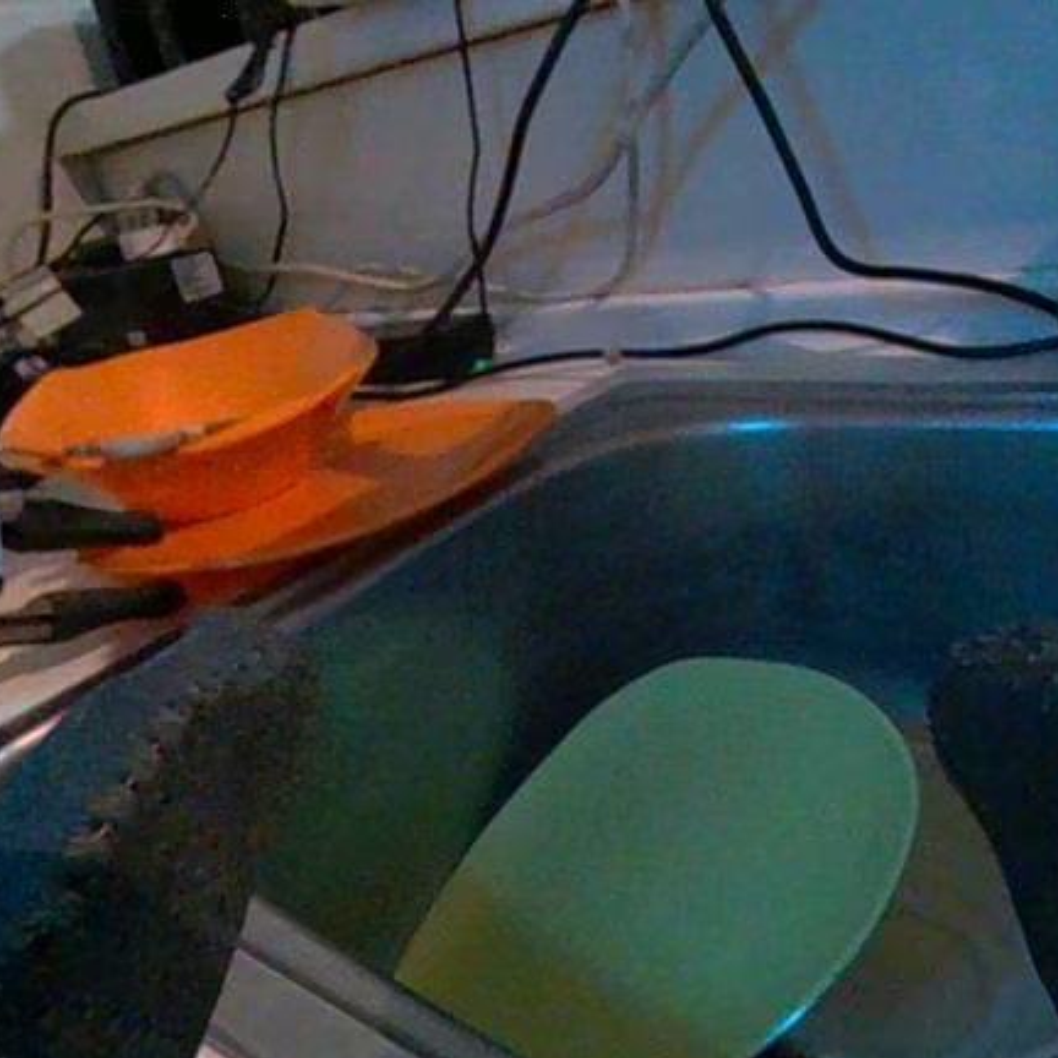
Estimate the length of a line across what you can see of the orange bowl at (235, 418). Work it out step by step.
Physical size ≈ 15.6 cm
Edges: (32, 469), (351, 390)
Apparent size = √((351 − 32)² + (469 − 390)²) = 329 px
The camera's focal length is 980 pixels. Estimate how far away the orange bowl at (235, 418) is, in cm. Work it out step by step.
Distance from the camera = focal length × physical size ÷ apparent size = 980 × 15.6 ÷ 329 = 46.5 cm
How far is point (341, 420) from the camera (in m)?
0.562
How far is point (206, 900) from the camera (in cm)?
7.8
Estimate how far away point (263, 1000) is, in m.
0.212
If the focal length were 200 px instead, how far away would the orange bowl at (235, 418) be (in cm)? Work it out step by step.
Distance from the camera = focal length × physical size ÷ apparent size = 200 × 15.6 ÷ 329 = 9.5 cm
